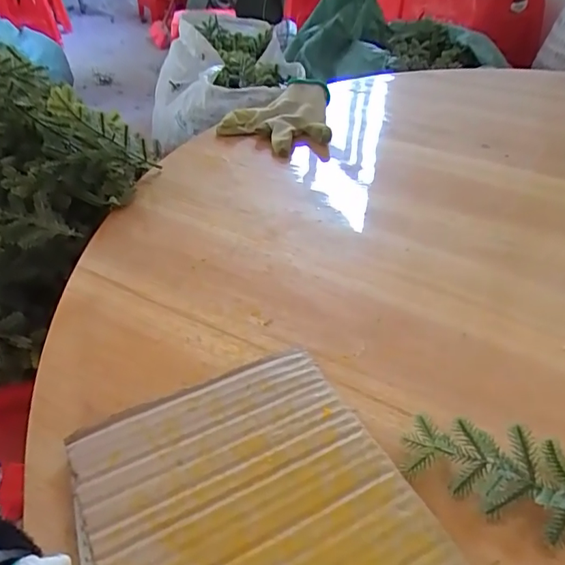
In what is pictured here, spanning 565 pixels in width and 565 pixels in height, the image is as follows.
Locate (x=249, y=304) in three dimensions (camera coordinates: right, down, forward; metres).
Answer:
(-0.027, 0.018, 0.397)

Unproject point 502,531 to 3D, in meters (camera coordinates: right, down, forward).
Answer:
(0.119, 0.135, 0.263)

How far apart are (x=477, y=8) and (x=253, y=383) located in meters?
1.724

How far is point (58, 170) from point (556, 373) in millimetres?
474

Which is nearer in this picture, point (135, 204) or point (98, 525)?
point (98, 525)

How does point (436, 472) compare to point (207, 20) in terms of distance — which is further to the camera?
point (207, 20)

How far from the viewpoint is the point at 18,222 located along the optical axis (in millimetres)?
470

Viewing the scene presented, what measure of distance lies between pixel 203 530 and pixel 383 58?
1121 millimetres

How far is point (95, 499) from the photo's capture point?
0.265 m

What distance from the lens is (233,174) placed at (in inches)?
22.16

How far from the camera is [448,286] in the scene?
1.373 ft

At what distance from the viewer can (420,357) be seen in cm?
36.0

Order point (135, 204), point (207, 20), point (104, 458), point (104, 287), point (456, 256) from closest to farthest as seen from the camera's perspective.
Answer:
point (104, 458) → point (104, 287) → point (456, 256) → point (135, 204) → point (207, 20)

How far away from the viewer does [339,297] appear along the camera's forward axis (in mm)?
406

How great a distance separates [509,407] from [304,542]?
6.70 inches

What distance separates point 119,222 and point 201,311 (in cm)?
15.9

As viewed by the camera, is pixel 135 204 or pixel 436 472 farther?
pixel 135 204

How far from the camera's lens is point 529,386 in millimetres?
340

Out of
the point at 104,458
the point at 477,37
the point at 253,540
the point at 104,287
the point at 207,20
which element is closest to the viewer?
the point at 253,540

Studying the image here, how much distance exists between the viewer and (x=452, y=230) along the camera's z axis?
47.7cm

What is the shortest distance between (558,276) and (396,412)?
222 millimetres

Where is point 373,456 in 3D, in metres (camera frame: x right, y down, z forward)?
(0.055, 0.104, 0.291)

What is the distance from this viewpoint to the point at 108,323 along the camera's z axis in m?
0.378
